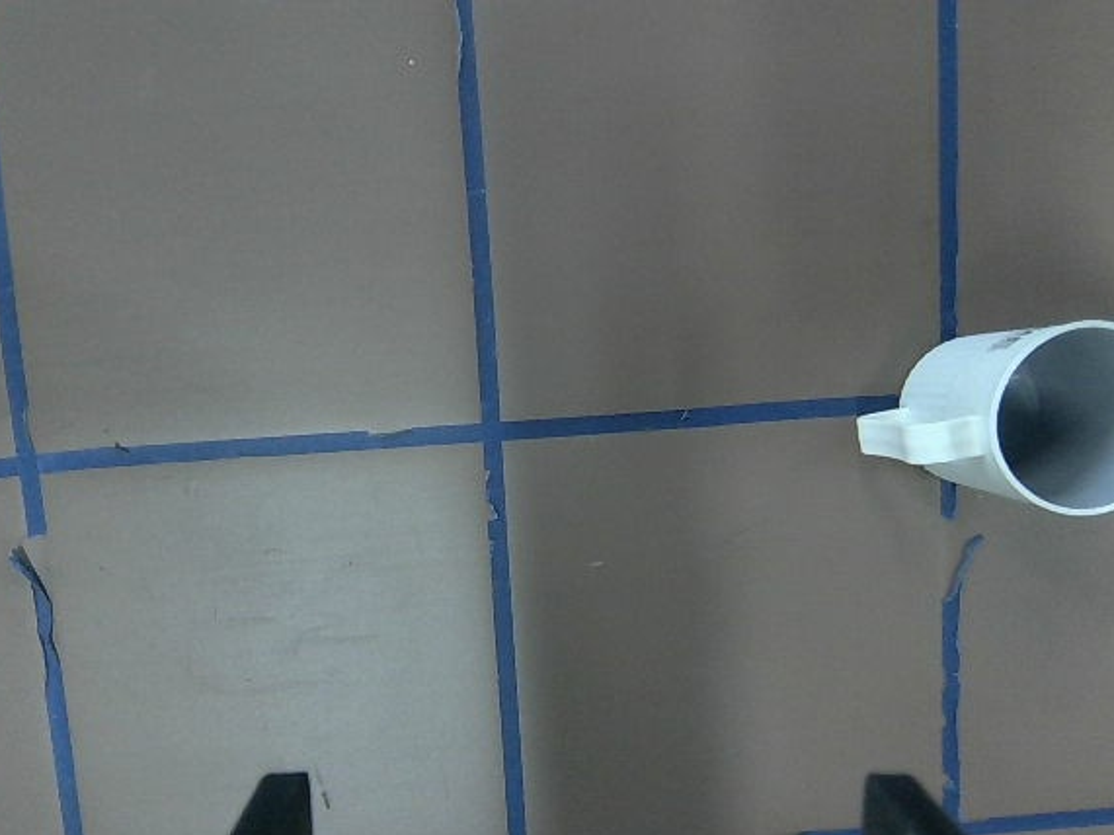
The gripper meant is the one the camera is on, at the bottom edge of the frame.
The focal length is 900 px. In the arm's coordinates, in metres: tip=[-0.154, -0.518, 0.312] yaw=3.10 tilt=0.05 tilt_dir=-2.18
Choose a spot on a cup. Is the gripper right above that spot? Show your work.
Cup: pixel (1044, 449)
Going straight down, the gripper lands at: (522, 538)
Offset right in the picture ≈ 0.264 m
Offset up in the picture ≈ 0.043 m
Picture right, in the arm's axes = (cos(yaw), sin(yaw)) = (cos(3.10), sin(3.10)) = (-0.999, 0.042)
Picture up, in the arm's axes = (-sin(yaw), cos(yaw)) = (-0.042, -0.999)
Move = offset right × picture right + offset up × picture up = 0.264 × (-0.999, 0.042) + 0.043 × (-0.042, -0.999) = (-0.266, -0.032) m
Target = tip + move = (-0.154, -0.518) + (-0.266, -0.032) = (-0.420, -0.550) m
Length of the move = √((-0.266)² + (-0.032)²) = 0.268 m
Lined up (within 0.02 m)? 0.268 ≥ 0.02, so no
